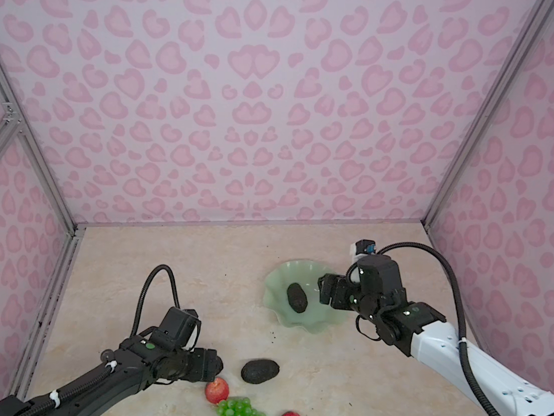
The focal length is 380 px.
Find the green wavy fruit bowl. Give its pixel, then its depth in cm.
(318, 316), 99.6 cm
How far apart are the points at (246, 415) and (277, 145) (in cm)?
70.5
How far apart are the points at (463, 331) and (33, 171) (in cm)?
109.6
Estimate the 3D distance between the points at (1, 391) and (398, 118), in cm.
123.4
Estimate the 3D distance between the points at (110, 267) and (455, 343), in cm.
90.9
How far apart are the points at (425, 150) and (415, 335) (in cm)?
70.5
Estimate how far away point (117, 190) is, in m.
1.167
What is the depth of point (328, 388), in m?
0.888
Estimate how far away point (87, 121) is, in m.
0.990
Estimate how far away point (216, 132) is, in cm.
102.7
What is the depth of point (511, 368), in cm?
93.7
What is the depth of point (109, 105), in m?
0.960
